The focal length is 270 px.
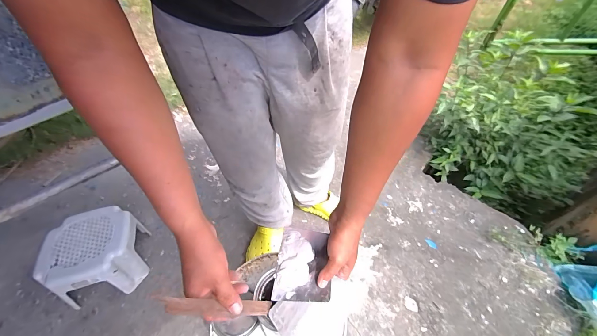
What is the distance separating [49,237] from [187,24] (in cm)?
92.0

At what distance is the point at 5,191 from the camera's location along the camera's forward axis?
51.28 inches

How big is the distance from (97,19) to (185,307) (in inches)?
12.89

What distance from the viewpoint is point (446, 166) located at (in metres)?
1.366

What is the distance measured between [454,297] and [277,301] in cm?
75.3

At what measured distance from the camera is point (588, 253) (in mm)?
1031

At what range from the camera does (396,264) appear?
98.7 cm

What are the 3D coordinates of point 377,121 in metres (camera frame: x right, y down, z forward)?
(0.101, -0.059, 0.340)

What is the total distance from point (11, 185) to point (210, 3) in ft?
5.450

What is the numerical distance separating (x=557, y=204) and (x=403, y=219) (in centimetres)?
128.4

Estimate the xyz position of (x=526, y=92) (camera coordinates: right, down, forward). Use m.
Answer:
(1.078, -0.359, 1.270)

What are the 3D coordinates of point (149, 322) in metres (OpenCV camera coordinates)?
(-0.479, 0.496, 0.864)

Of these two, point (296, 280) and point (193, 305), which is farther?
point (296, 280)

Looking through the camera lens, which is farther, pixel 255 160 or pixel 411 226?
pixel 411 226

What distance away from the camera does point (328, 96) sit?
0.601 m

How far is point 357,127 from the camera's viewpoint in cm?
37.3

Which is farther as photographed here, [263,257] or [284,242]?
[263,257]

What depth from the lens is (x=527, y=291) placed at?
904mm

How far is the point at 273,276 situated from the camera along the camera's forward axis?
46.9 centimetres

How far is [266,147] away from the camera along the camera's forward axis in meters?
0.681

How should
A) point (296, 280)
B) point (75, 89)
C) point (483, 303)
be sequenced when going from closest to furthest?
point (75, 89) → point (296, 280) → point (483, 303)

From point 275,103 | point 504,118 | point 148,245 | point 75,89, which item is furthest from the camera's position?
point 504,118

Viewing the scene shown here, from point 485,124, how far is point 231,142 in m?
1.263
